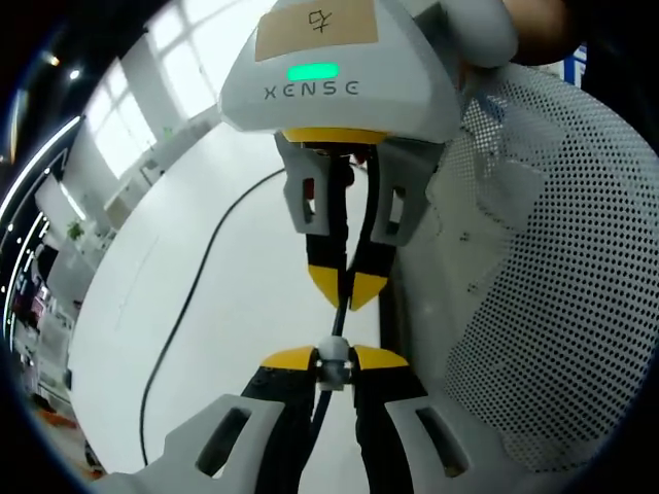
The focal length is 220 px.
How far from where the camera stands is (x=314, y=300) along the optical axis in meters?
0.242

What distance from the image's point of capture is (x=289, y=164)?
0.108 meters

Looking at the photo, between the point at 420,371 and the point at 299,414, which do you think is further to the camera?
the point at 420,371

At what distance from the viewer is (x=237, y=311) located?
0.842 ft

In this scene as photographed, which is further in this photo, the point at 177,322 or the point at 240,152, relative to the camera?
the point at 240,152

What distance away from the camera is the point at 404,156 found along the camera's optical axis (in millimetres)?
89

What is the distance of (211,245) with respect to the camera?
35.9 cm

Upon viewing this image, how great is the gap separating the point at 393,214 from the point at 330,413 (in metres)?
0.180

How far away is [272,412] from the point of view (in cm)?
5.5

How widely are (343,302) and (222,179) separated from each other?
1.838 ft

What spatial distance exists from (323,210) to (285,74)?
0.085 meters

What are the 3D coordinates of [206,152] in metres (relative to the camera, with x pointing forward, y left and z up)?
(0.858, 0.618, 0.474)

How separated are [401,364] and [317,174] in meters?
0.101

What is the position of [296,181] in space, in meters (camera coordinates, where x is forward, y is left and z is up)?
(0.113, 0.020, 0.037)

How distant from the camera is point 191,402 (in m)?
0.181

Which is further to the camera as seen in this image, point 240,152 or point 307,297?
point 240,152

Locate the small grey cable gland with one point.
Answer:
(332, 368)

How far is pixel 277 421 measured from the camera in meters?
0.051
